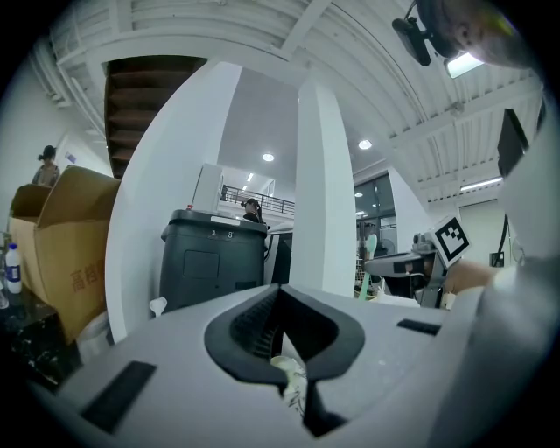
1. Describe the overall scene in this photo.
This is a wide-angle view of a bright indoor space with white walls, white pillars and a white beamed ceiling with lights. A dark lidded bin stands near the middle, with a cardboard box to the left and equipment with a black-and-white square marker to the right. A few people are partly visible, and the black fingers of a gripper are in the foreground.
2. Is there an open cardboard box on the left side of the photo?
Yes, an open brown cardboard box is on the left.
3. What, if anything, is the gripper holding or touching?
A small pale item with greenish markings is visible at the black gripper fingers, but it isn't clear whether they are gripping it.
4. Depth estimate for the black bin located at <214, 255>, please.
The camera is separated from the black bin located at <214, 255> by 1.9 feet.
